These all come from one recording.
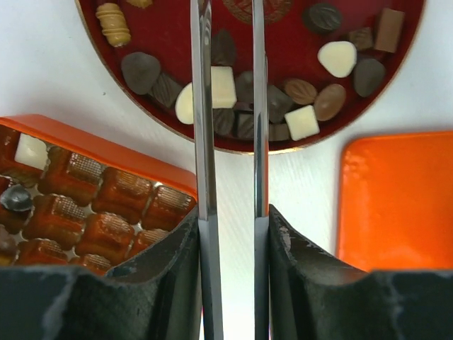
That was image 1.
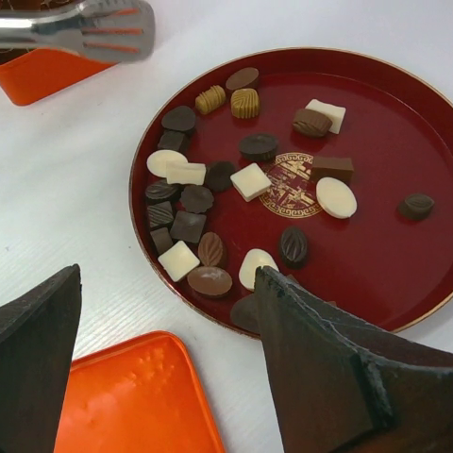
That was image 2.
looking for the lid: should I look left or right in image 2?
left
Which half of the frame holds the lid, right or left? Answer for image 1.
right
